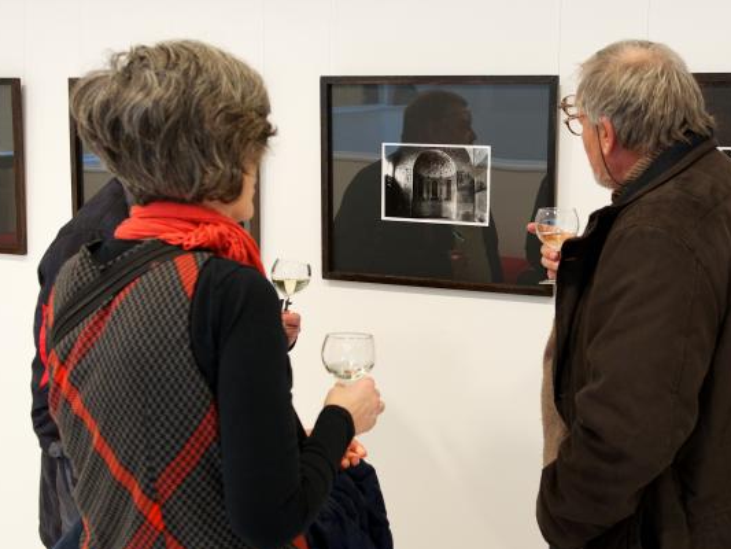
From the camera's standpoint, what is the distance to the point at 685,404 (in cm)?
162

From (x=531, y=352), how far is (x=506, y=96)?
2.13 ft

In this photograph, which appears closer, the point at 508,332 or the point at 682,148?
the point at 682,148

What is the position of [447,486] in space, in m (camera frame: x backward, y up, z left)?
(-2.74, -0.57, -0.22)

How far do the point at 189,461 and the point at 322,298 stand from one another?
1.52 m

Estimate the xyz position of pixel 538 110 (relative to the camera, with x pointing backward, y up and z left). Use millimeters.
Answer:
(-2432, 396, -418)

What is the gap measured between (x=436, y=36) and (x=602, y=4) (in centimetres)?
42

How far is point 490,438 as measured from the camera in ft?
8.74

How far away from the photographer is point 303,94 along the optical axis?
2.74 meters

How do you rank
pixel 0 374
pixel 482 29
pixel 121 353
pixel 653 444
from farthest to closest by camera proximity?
pixel 0 374 > pixel 482 29 > pixel 653 444 > pixel 121 353

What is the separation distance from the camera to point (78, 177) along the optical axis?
306cm

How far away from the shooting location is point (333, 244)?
9.01 feet

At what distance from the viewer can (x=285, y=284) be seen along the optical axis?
2463mm

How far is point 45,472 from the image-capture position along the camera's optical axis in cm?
233

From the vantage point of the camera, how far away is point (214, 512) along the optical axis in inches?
51.9

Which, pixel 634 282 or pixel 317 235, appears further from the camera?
pixel 317 235

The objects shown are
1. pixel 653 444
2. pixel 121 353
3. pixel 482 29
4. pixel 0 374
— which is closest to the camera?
pixel 121 353

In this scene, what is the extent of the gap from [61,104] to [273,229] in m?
0.80

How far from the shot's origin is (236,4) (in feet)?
9.18

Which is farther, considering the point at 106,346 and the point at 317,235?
the point at 317,235

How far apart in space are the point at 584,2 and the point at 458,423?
1123 millimetres

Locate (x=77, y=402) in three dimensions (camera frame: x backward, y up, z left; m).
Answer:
(-1.38, -0.17, 0.39)

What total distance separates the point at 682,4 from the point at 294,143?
1.08 m
